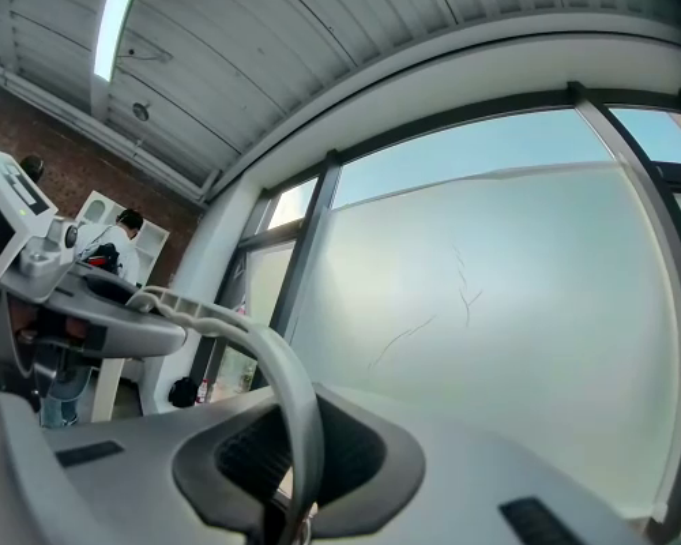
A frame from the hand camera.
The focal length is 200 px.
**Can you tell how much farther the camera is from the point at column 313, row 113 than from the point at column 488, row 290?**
2.2 feet

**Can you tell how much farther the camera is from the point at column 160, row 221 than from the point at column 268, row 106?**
1.5 feet

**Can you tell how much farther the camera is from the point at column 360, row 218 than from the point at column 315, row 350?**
0.7 feet

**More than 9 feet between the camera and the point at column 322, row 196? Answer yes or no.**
No

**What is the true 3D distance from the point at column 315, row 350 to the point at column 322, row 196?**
3.1 feet

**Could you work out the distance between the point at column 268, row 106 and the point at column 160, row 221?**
6.0 feet

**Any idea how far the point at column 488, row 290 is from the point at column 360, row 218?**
2.4 feet

